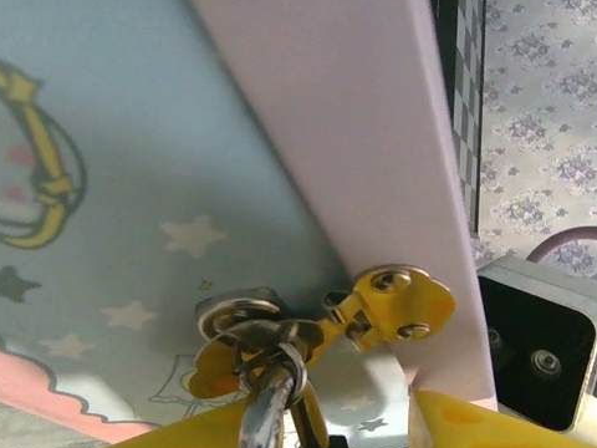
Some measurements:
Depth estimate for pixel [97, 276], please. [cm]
8 cm
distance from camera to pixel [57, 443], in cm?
15 cm
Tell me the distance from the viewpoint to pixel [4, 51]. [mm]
57 mm
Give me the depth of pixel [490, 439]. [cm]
7 cm
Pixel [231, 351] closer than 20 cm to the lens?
Yes
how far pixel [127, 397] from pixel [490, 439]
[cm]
8 cm
